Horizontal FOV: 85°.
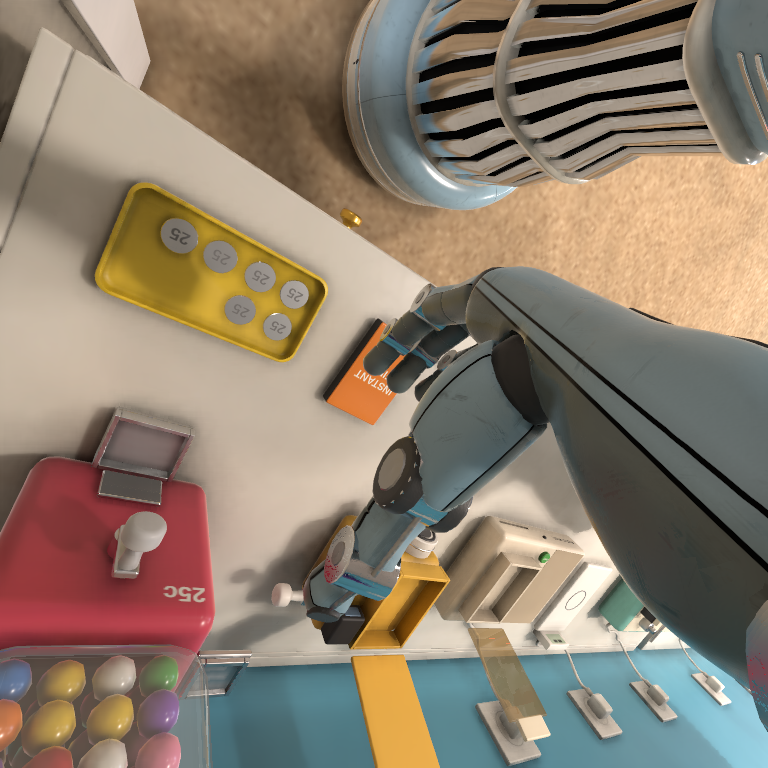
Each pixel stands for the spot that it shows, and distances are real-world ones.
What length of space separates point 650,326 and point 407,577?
16.49 inches

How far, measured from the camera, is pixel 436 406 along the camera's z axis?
113 mm

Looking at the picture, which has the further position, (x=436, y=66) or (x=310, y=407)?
(x=436, y=66)

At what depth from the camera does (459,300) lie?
164mm

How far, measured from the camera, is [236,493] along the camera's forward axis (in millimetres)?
410

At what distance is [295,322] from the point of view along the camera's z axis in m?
0.356

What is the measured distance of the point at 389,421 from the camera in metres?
0.449

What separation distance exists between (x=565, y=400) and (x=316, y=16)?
1.132 meters

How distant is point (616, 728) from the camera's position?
2.630 feet

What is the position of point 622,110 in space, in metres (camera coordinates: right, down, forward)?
(0.298, -0.341, 0.522)

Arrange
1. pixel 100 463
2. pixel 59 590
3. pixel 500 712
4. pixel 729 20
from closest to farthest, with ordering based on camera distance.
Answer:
pixel 59 590 → pixel 100 463 → pixel 729 20 → pixel 500 712

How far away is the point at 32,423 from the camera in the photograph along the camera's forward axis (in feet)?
1.023

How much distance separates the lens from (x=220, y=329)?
0.333 meters

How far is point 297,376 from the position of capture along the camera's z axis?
382mm

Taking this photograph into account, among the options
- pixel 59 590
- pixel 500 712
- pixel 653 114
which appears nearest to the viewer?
pixel 59 590

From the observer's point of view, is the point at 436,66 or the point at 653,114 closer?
the point at 653,114

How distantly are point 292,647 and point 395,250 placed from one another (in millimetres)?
970

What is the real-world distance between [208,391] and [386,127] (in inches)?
27.98

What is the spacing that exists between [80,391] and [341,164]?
0.904m

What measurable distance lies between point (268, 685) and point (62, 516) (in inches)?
15.35

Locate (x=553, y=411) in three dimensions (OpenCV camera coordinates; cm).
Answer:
(3.5, 0.6, 8.5)

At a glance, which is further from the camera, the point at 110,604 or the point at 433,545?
the point at 433,545

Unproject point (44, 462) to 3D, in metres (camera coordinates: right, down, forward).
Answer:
(-0.252, 0.058, 0.311)
